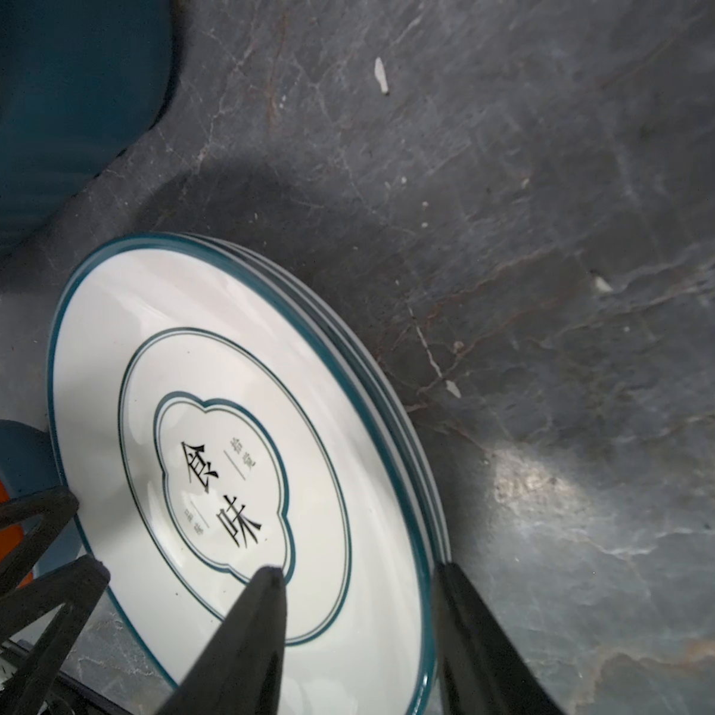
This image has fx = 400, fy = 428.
Lining up the fingers on the dark teal plastic bin at pixel [53, 72] means moving them 8 centimetres to the left and 10 centimetres up.
Seen from the wrist camera, the white plate at pixel [232, 463] is offset from the fingertips by 5 centimetres to the left.
From the lens, the dark teal plastic bin at pixel [53, 72] is about 11 centimetres away.
Counting only the direction the gripper points, the white plate at pixel [232, 463] is ahead of the jaw tips by 6 centimetres.
